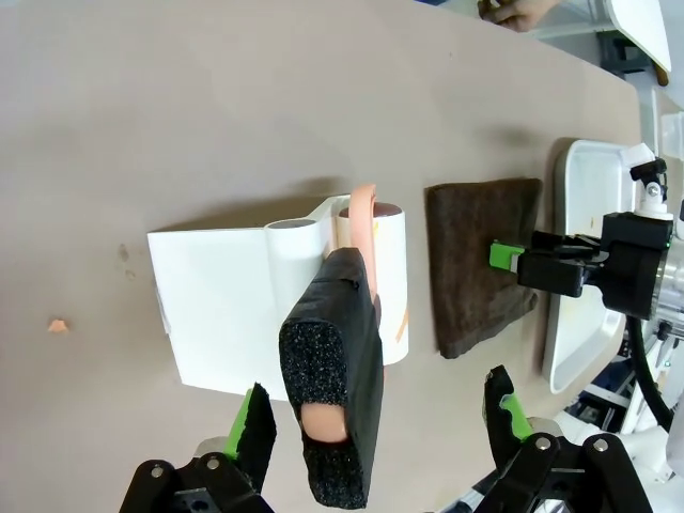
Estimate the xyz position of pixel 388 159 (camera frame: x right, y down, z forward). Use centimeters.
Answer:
(3.6, -8.0, 29.2)

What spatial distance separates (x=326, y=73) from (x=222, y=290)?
0.541 feet

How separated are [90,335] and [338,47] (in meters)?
0.257

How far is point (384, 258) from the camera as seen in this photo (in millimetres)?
233

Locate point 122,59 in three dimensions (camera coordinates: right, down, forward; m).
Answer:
(-0.129, -0.119, 0.179)

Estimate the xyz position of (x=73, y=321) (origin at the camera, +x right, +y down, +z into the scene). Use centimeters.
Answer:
(-16.4, 3.6, 19.5)

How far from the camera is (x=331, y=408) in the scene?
0.116 m

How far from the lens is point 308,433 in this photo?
0.394 ft

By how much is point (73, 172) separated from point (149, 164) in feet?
0.155

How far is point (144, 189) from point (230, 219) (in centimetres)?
5.8

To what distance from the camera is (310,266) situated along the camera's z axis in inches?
6.81

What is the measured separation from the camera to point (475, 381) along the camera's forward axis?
0.414 metres

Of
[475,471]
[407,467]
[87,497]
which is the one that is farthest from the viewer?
[475,471]

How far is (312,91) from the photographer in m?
0.248

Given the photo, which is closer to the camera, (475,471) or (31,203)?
(31,203)

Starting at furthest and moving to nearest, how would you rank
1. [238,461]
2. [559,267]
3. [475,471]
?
[475,471] > [559,267] > [238,461]

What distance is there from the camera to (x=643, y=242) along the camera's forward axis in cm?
25.1

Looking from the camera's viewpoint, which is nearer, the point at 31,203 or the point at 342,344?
the point at 342,344

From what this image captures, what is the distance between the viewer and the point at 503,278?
38.2cm

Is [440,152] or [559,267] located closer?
[559,267]

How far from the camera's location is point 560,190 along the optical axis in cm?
41.6

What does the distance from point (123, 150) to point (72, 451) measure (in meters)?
0.208

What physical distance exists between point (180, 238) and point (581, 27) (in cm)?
121.6
